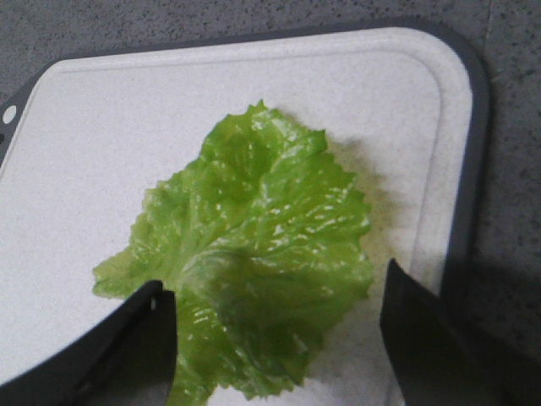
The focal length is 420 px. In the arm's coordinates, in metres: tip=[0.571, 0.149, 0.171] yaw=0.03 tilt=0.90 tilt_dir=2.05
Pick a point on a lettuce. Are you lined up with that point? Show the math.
Lettuce: pixel (254, 245)
Spot straight below the gripper: (312, 316)
Gap right in the picture: about -0.015 m
Gap up in the picture: about 0.023 m
Picture right, in the arm's axes = (cos(yaw), sin(yaw)) = (cos(0.03), sin(0.03)) = (1.000, 0.030)
Picture up, in the arm's axes = (-sin(yaw), cos(yaw)) = (-0.030, 1.000)
Move = gap right * picture right + gap up * picture up = -0.015 * (1.000, 0.030) + 0.023 * (-0.030, 1.000) = (-0.016, 0.023) m
Goal = tip + move = (0.571, 0.149) + (-0.016, 0.023) = (0.555, 0.172) m
Distance to move = sqrt((-0.016)^2 + 0.023^2) = 0.028 m
Lined up (within 0.02 m)? 0.028 >= 0.02, so no
